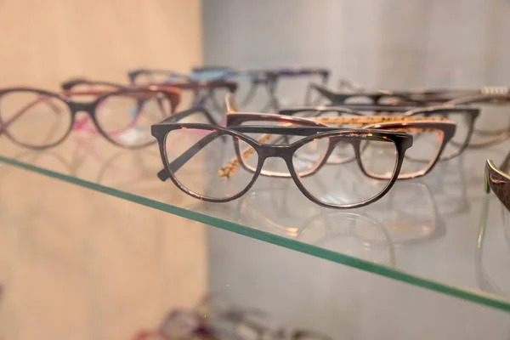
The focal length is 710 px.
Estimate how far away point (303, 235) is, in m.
0.321
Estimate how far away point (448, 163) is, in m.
0.423
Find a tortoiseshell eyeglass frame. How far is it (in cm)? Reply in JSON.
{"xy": [276, 151], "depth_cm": 34.7}
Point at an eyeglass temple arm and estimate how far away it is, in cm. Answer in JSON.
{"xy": [325, 121], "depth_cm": 39.2}
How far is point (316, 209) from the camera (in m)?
0.350
